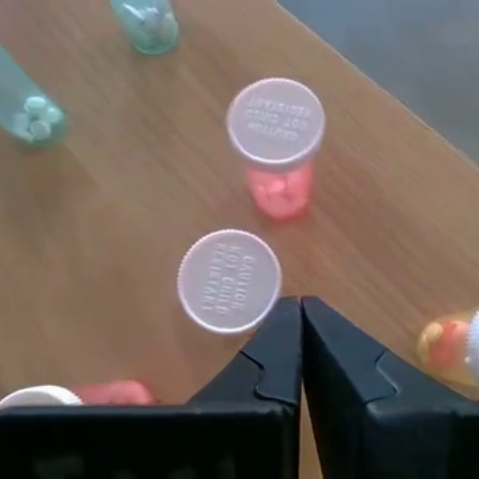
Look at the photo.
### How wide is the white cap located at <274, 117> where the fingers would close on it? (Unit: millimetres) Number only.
26

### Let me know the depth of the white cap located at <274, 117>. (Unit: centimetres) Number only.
11.7

